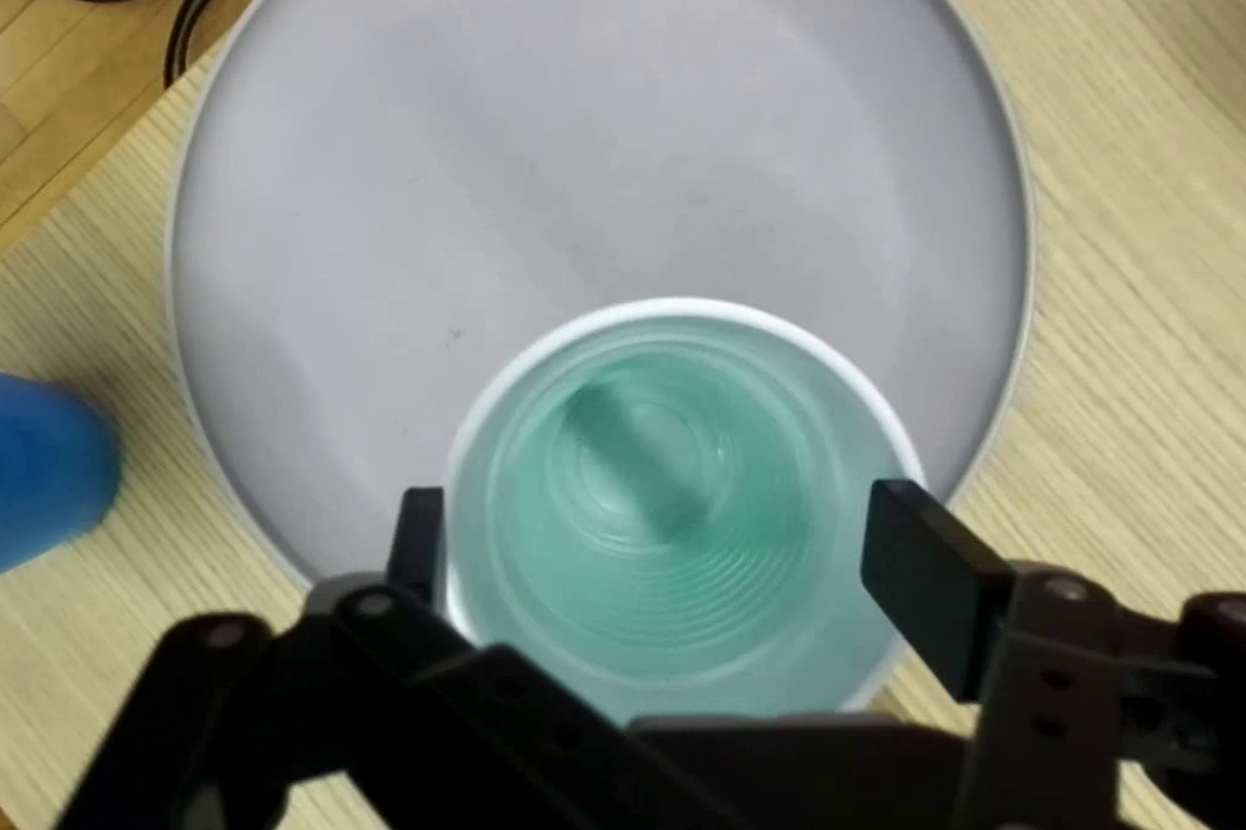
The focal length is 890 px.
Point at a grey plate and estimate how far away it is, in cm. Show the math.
Position in the image: (481, 167)
Edges: (170, 288), (1028, 288)
Size in pixels = 1028 - 170 = 858 px
Actual size ≈ 26.8 cm
Depth = focal length * actual size / size in pixels = 890 * 26.8 / 858 = 27.8 cm
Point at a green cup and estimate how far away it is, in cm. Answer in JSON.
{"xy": [675, 444], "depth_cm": 28.0}
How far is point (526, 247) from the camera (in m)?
0.287
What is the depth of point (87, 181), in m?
0.304
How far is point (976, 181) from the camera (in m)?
0.266
